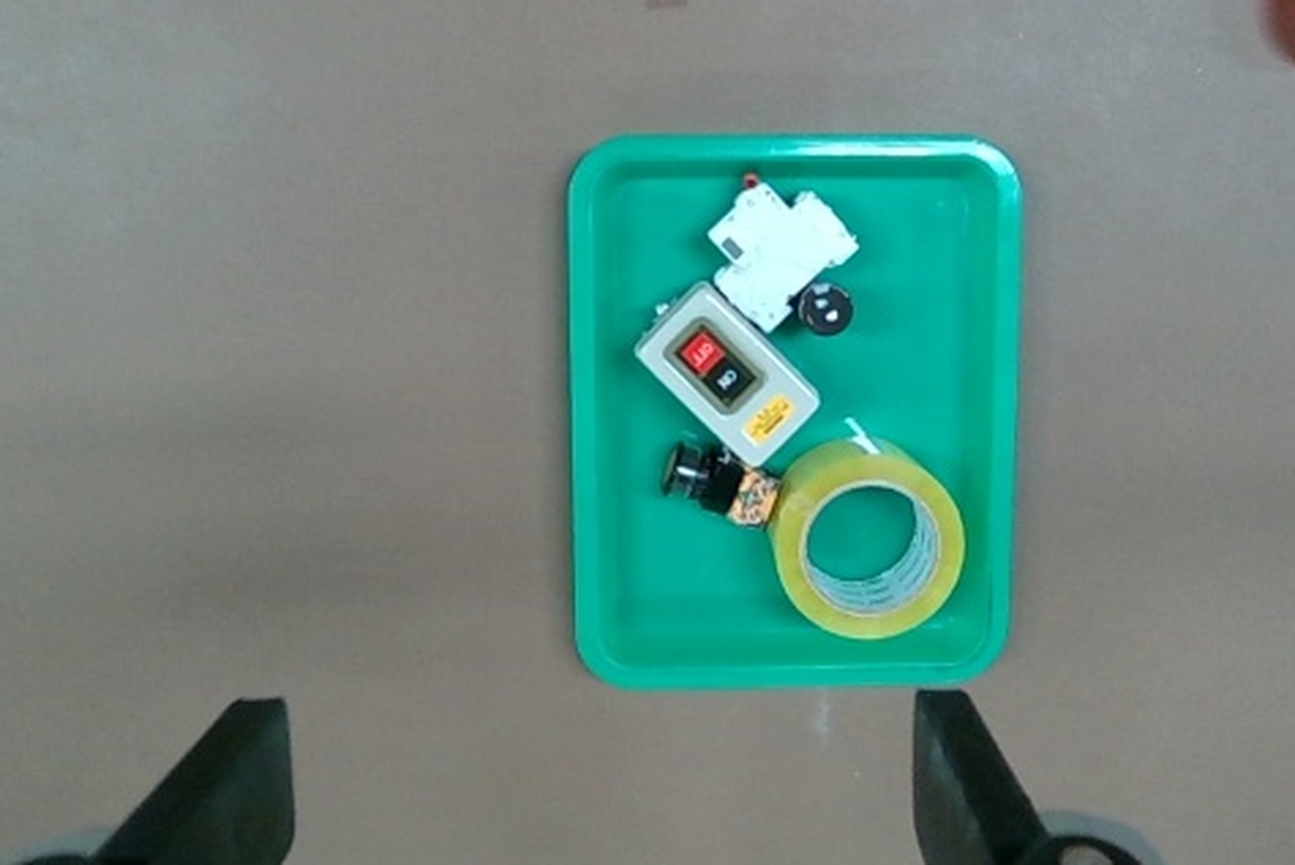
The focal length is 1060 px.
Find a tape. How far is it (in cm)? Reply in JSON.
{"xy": [879, 604], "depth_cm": 62.5}
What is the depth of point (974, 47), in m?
0.627
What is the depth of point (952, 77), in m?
0.629
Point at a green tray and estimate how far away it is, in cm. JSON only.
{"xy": [680, 601], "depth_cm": 66.0}
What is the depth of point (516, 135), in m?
0.624
